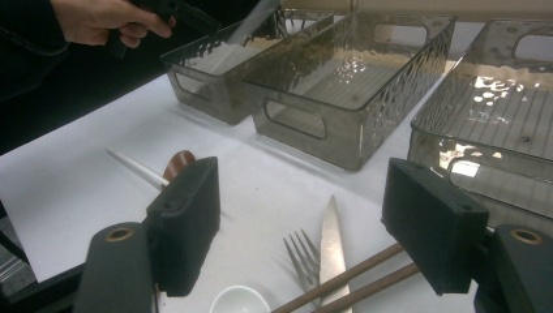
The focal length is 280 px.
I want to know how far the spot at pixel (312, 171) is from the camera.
~304 mm.
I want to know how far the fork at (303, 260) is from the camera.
~226 mm.
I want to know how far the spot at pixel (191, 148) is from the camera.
~375 mm.
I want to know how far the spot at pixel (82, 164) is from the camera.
~387 mm.
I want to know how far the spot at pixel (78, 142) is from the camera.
~432 mm.
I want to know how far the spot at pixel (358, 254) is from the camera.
~226 mm.
